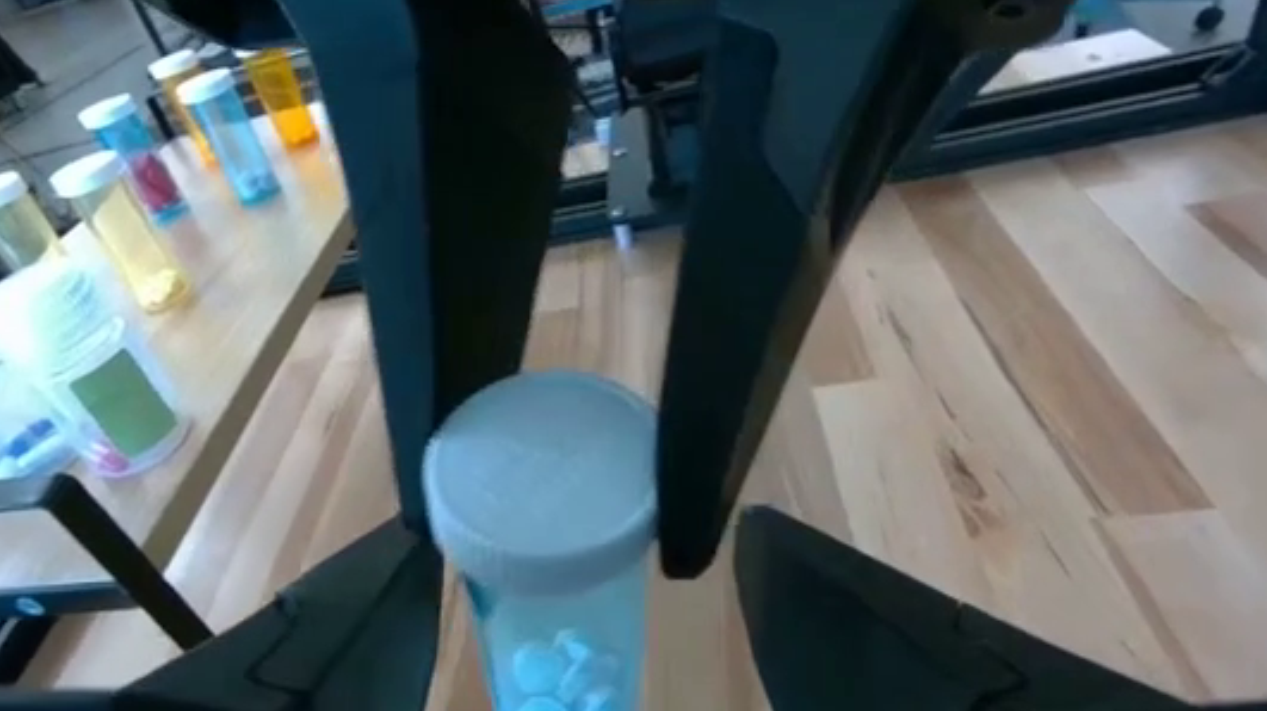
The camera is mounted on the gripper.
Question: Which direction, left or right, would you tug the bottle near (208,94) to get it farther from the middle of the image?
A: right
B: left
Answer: B

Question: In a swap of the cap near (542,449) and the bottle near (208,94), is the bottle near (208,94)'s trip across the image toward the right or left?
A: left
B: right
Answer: B

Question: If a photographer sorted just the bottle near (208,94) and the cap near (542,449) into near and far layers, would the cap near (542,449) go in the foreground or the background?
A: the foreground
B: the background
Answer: A

